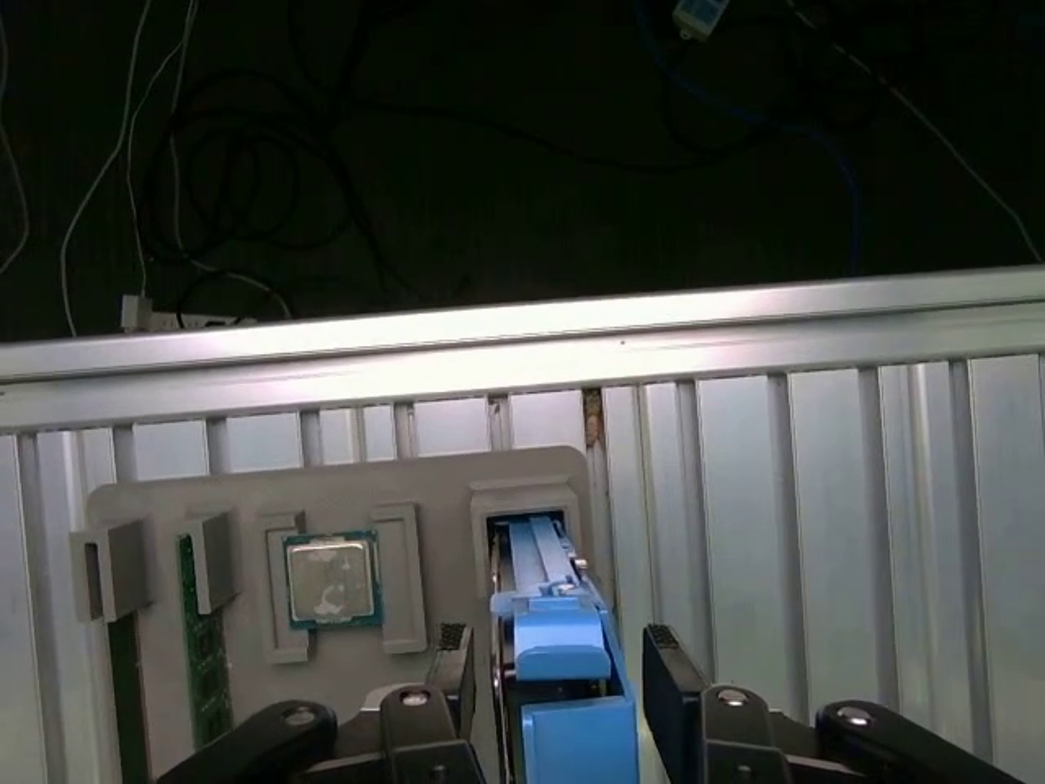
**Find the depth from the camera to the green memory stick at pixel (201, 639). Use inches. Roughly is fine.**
10 inches.

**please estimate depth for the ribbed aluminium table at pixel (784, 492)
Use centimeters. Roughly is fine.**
28 centimeters.

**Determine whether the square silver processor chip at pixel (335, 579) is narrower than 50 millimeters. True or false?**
True.

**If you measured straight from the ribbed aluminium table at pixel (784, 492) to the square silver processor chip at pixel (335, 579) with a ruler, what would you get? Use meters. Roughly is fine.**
0.19 meters.

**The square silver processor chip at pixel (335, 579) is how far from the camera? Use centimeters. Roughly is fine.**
25 centimeters.

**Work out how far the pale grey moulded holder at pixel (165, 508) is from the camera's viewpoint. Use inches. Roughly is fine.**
10 inches.

